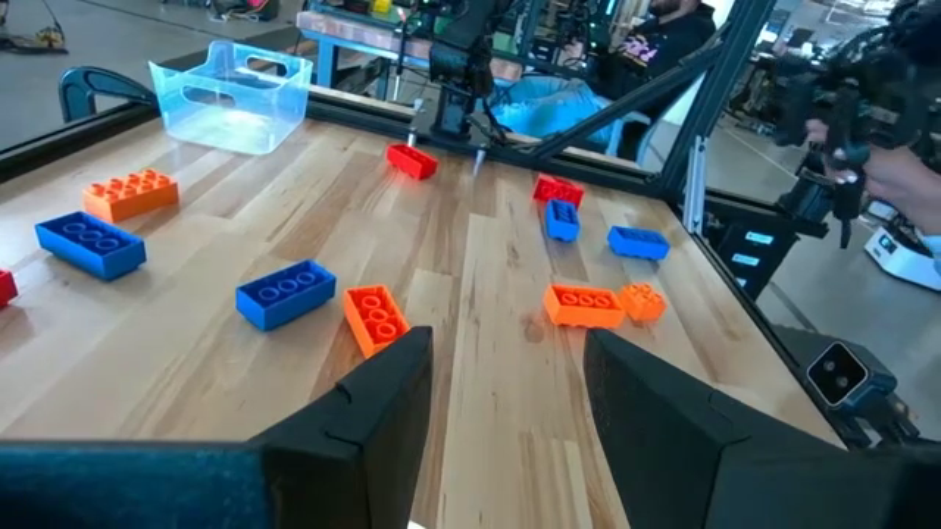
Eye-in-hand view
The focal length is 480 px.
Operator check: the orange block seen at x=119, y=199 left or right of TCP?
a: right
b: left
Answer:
b
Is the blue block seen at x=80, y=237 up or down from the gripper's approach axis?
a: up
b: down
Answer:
b
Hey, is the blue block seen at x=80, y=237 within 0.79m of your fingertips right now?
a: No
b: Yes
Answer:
b
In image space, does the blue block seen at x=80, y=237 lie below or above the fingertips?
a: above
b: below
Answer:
a
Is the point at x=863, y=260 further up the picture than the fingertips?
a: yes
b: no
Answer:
a
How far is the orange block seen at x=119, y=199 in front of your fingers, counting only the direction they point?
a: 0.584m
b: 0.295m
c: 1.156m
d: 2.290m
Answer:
b
